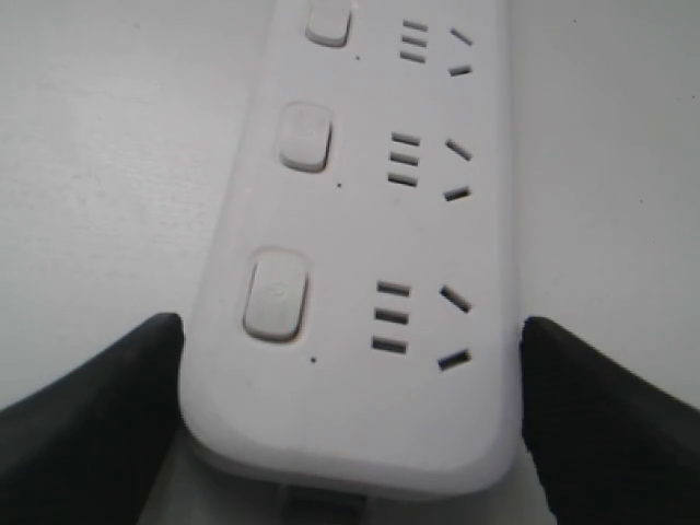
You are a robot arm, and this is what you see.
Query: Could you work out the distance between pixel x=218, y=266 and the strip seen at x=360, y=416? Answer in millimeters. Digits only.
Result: 38
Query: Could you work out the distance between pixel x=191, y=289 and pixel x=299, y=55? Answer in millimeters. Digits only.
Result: 61
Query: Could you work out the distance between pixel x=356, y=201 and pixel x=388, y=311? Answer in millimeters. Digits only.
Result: 24
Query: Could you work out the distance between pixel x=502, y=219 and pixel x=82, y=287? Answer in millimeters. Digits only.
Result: 96
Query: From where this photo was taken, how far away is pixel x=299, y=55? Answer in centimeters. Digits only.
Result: 12.6
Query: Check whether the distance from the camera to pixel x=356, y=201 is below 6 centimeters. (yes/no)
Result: No.
